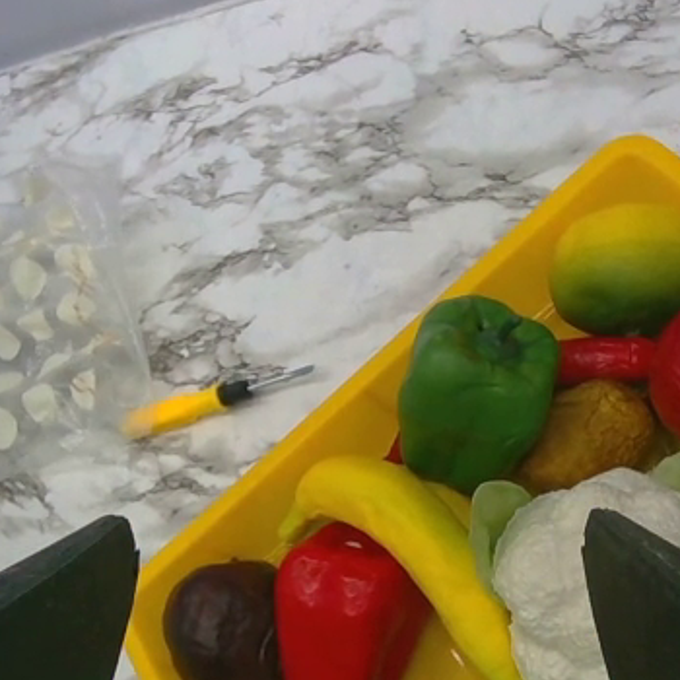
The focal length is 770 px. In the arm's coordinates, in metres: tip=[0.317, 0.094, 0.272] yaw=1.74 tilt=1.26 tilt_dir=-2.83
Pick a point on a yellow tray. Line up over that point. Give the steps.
Yellow tray: at (344, 410)
Going straight down, the gripper lands at: (546, 619)
Offset right in the image ≈ -0.100 m
Offset up in the image ≈ 0.113 m
Image right, in the arm's axes = (cos(yaw), sin(yaw)) = (cos(1.74), sin(1.74)) = (-0.168, 0.986)
Image up, in the arm's axes = (-sin(yaw), cos(yaw)) = (-0.986, -0.168)
Move = offset right × image right + offset up × image up = -0.100 × (-0.168, 0.986) + 0.113 × (-0.986, -0.168) = (-0.095, -0.118) m
Target = tip + move = (0.317, 0.094) + (-0.095, -0.118) = (0.222, -0.024) m
Distance to move = √((-0.095)² + (-0.118)²) = 0.151 m
Lined up before moving (within 0.02 m)? 0.151 ≥ 0.02, so no
